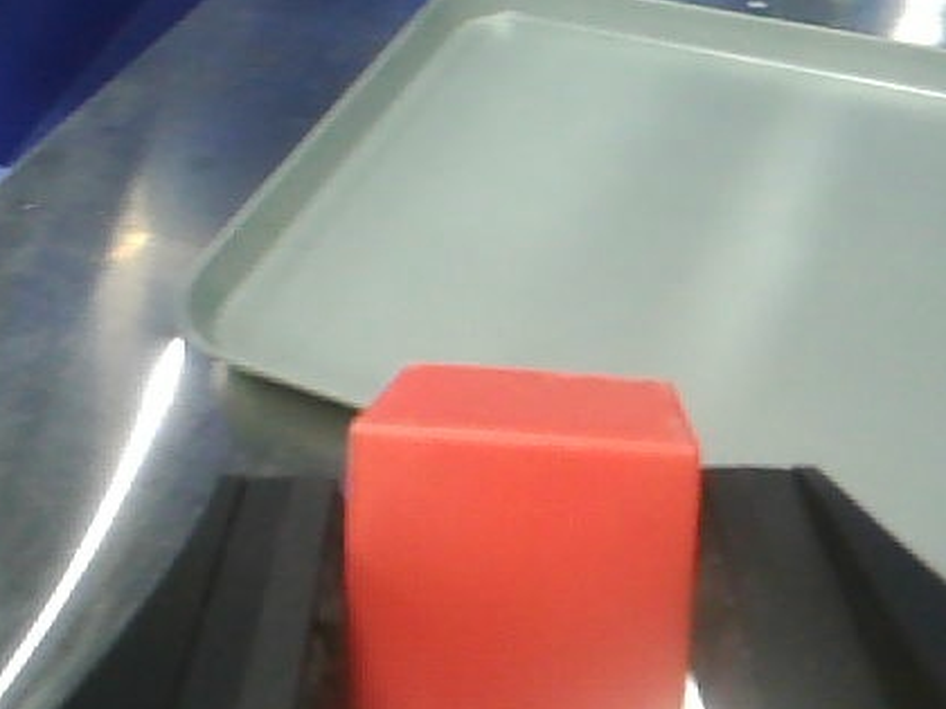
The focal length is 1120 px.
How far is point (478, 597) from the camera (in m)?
0.10
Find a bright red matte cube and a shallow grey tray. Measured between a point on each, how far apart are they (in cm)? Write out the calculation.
Bright red matte cube: at (521, 566), depth ≈ 10.2 cm
Shallow grey tray: at (787, 241), depth ≈ 38.5 cm
Gap across the image ≈ 9.8 cm
Depth gap = 38.5 - 10.2 = 28.3 cm
Straight-line distance = √(gap across the image² + depth gap²) = √(9.8² + 28.3²) = 29.9 cm
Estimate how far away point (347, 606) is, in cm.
10.3
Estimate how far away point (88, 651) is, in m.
0.31
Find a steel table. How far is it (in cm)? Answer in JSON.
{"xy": [68, 354], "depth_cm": 38.3}
